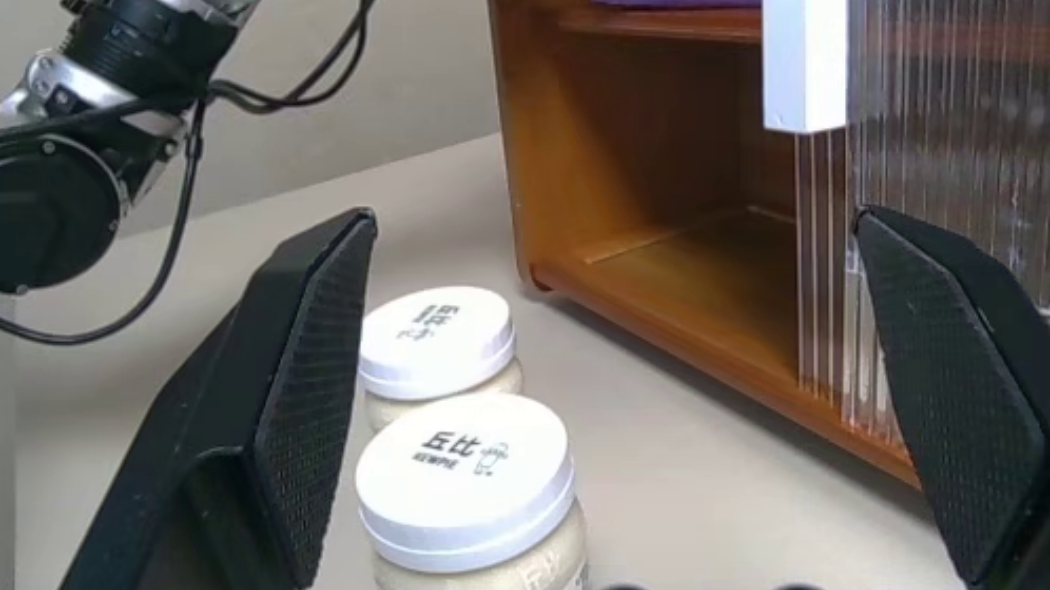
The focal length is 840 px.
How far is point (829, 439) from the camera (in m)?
0.297
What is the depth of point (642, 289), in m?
0.421
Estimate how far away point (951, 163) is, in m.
0.229
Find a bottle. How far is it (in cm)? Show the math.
Location: (467, 485)
Endpoints: (363, 521), (574, 491)
Span in the image = √((574 − 363)² + (521 − 491)²) = 213 px
Real span ≈ 4.9 cm
Distance from the camera = focal length × real span / span in the image = 840 × 4.9 / 213 = 19.3 cm
